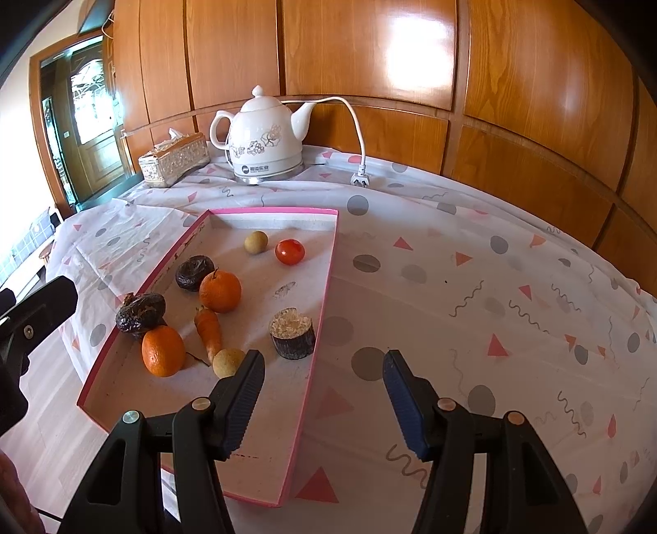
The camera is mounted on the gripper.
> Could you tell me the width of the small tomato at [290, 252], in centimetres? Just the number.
3.2
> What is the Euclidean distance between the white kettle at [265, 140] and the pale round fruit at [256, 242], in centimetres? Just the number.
24.6
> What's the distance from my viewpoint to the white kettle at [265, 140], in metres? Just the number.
0.396
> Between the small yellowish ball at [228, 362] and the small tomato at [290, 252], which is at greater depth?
small tomato
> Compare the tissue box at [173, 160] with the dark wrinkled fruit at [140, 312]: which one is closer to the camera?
dark wrinkled fruit
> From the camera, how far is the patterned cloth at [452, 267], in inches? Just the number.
11.1
